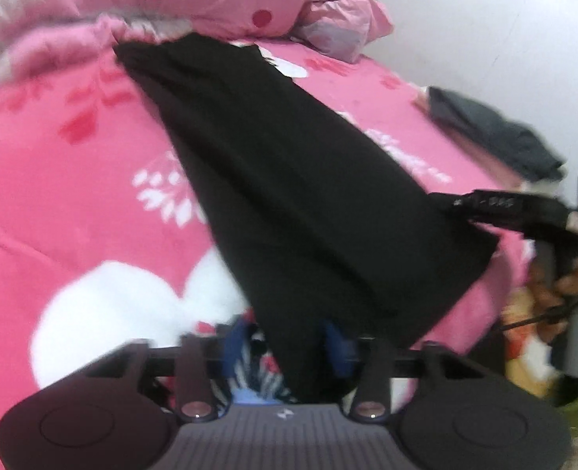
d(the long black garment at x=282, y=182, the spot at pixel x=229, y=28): 49.8 centimeters.
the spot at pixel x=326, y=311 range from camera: 16.5 centimeters.
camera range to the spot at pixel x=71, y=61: 33.2 centimeters.
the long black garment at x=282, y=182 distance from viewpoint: 22.9 centimeters.
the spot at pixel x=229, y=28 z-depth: 50.4 centimeters.
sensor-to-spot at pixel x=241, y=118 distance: 27.6 centimeters.
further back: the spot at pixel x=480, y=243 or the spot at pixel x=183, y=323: The spot at pixel x=480, y=243.
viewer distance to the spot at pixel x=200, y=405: 5.9 centimeters.
